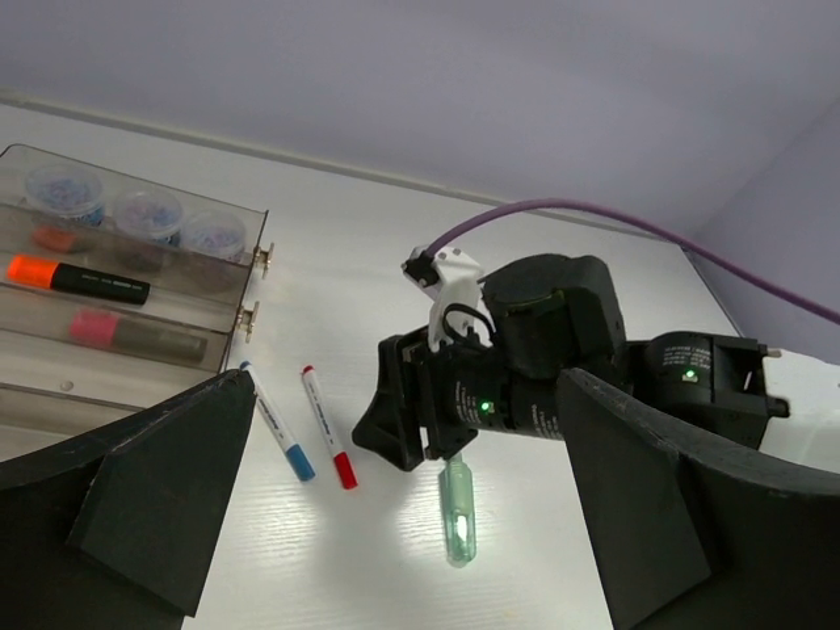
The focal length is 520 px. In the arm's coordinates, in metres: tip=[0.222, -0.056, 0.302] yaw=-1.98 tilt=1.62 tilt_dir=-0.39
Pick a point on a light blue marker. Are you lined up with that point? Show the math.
Light blue marker: at (302, 466)
Where the gripper would land, going straight down: (258, 612)
Offset right in the picture: about 0.012 m
Offset up in the picture: about 0.109 m
Picture right, in the arm's axes = (cos(yaw), sin(yaw)) = (cos(-1.98), sin(-1.98)) = (-0.398, -0.917)
Picture up, in the arm's axes = (-sin(yaw), cos(yaw)) = (0.917, -0.398)
Move = offset right * picture right + offset up * picture up = 0.012 * (-0.398, -0.917) + 0.109 * (0.917, -0.398) = (0.095, -0.054) m
Target = tip + move = (0.222, -0.056) + (0.095, -0.054) = (0.317, -0.110) m
Length of the move = sqrt(0.095^2 + (-0.054)^2) = 0.109 m
Lined up (within 0.02 m)? 0.109 >= 0.02, so no
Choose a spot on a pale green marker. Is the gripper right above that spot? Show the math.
Pale green marker: at (456, 478)
Where the gripper would land, going straight down: (258, 612)
Offset right in the picture: about 0.155 m
Offset up in the picture: about 0.125 m
Picture right, in the arm's axes = (cos(yaw), sin(yaw)) = (cos(-1.98), sin(-1.98)) = (-0.398, -0.917)
Picture up, in the arm's axes = (-sin(yaw), cos(yaw)) = (0.917, -0.398)
Move = offset right * picture right + offset up * picture up = 0.155 * (-0.398, -0.917) + 0.125 * (0.917, -0.398) = (0.053, -0.192) m
Target = tip + move = (0.222, -0.056) + (0.053, -0.192) = (0.275, -0.248) m
Length of the move = sqrt(0.053^2 + (-0.192)^2) = 0.199 m
Lined up (within 0.02 m)? 0.199 >= 0.02, so no
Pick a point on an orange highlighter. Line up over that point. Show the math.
Orange highlighter: at (28, 269)
Where the gripper would land, going straight down: (258, 612)
Offset right in the picture: about -0.243 m
Offset up in the picture: about 0.230 m
Picture right, in the arm's axes = (cos(yaw), sin(yaw)) = (cos(-1.98), sin(-1.98)) = (-0.398, -0.917)
Picture up, in the arm's axes = (-sin(yaw), cos(yaw)) = (0.917, -0.398)
Move = offset right * picture right + offset up * picture up = -0.243 * (-0.398, -0.917) + 0.230 * (0.917, -0.398) = (0.308, 0.131) m
Target = tip + move = (0.222, -0.056) + (0.308, 0.131) = (0.530, 0.075) m
Length of the move = sqrt(0.308^2 + 0.131^2) = 0.335 m
Lined up to begin with (within 0.02 m)? 0.335 >= 0.02, so no
